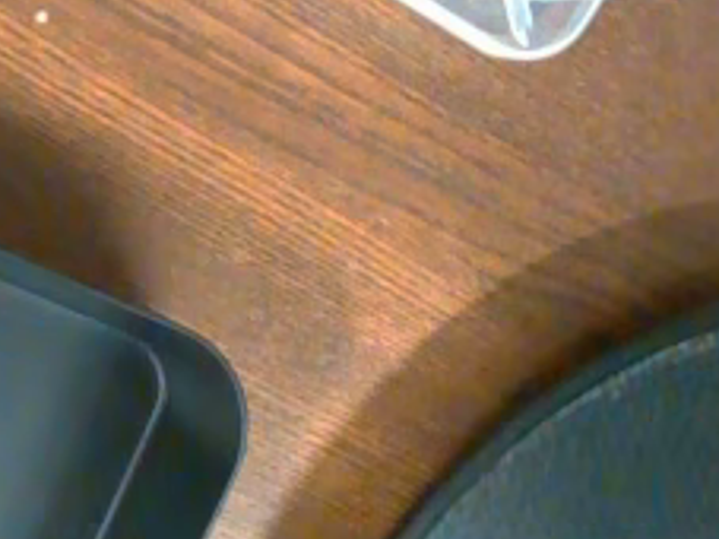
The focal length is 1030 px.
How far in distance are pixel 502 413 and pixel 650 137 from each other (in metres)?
0.093

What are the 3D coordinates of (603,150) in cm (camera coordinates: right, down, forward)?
(7.0, -3.5, 31.1)

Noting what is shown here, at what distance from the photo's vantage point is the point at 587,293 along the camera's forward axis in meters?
0.314

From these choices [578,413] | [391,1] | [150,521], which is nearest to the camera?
[150,521]

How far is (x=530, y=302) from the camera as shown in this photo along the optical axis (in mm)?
306

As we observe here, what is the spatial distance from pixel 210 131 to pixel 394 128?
0.170 feet

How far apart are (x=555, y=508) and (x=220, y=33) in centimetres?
17.0

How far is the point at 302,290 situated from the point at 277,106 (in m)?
0.049

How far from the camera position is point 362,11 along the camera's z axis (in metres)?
0.276

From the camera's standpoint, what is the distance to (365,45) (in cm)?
27.7

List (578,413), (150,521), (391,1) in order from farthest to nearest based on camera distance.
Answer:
(578,413) > (391,1) > (150,521)

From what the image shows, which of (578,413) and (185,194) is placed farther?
(578,413)

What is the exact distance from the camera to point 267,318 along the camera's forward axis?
0.274 metres

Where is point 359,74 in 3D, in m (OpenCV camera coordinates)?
(-0.001, -0.052, 0.277)

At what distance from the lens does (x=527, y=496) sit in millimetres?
309

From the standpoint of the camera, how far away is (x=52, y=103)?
9.68 inches

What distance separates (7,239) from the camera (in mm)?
246

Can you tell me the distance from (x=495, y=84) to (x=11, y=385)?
155mm

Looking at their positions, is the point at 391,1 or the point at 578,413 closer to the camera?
the point at 391,1

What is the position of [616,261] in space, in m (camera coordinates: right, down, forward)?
(0.075, -0.002, 0.317)

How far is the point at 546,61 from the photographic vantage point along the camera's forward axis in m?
0.300

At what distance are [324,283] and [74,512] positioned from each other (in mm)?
89

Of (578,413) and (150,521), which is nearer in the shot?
(150,521)
